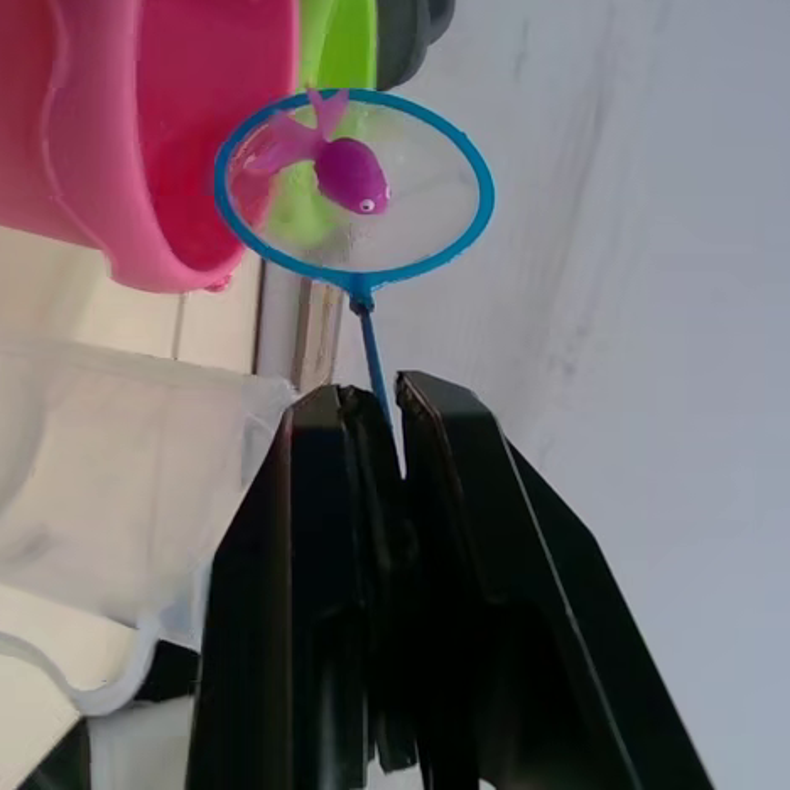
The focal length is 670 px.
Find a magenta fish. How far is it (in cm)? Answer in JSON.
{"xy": [346, 167], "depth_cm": 17.5}
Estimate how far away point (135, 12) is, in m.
0.15
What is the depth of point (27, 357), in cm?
24.5
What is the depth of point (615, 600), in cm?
6.1
